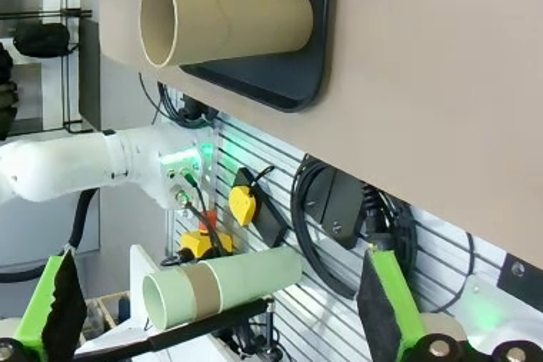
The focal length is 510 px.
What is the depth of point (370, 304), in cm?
12.0
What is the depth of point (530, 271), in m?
0.432
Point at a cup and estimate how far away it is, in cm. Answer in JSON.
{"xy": [197, 20], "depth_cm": 43.1}
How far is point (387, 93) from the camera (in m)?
0.433
